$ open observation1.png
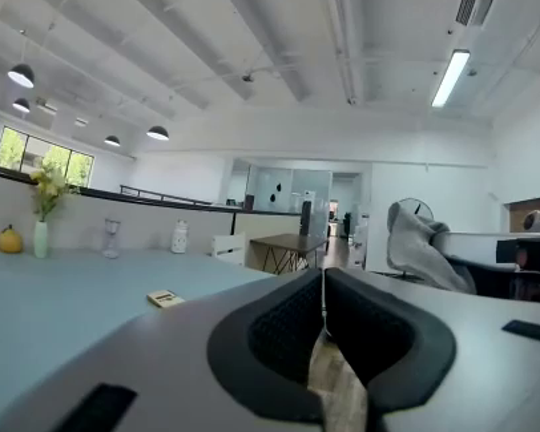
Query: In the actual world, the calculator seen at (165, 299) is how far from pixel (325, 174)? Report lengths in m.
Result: 5.19
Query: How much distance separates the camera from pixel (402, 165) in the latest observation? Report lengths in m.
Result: 3.07
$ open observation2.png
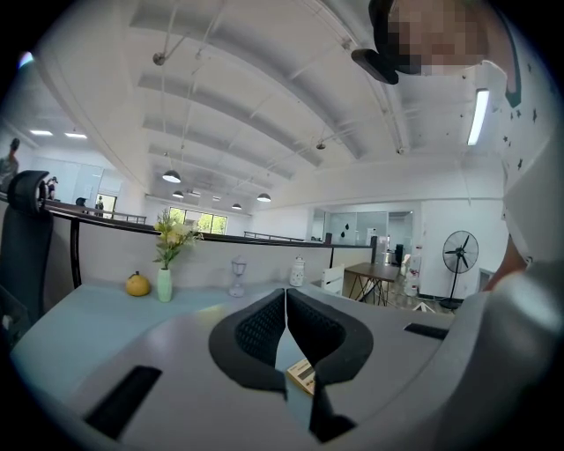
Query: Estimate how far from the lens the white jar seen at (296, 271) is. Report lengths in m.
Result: 0.78
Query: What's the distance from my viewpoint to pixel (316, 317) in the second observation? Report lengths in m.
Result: 0.07
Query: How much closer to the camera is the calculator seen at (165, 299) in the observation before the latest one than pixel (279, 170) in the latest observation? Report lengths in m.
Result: 4.34
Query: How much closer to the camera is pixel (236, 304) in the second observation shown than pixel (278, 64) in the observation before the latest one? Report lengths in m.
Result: 2.37
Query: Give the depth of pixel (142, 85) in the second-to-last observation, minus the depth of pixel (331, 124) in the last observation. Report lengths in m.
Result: 1.60
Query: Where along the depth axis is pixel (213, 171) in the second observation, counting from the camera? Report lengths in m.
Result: 4.45
